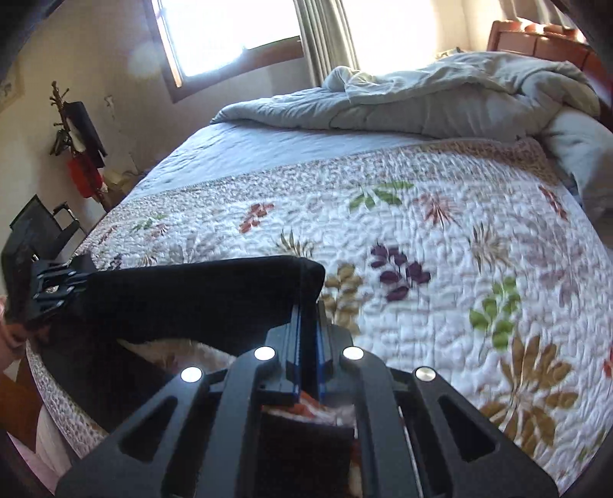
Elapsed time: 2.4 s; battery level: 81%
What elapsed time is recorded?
The recorded elapsed time is 2.4 s.

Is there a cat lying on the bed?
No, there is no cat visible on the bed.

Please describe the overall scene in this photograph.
The photograph shows a bedroom with a bed covered by a leaf-patterned quilt, with rumpled grey bedding towards its far side. A bright window with a curtain is in the background, and a coat stand is at the left. Dark gripper jaws extend into the foreground, close to a piece of black fabric.

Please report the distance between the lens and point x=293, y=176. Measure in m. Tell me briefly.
Maybe 0.524 m.

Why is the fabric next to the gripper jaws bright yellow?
It is black, not yellow.

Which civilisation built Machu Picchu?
Machu Picchu was built by the Inca civilisation.

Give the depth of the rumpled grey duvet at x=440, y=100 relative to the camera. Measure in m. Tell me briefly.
Maybe 0.422 m.

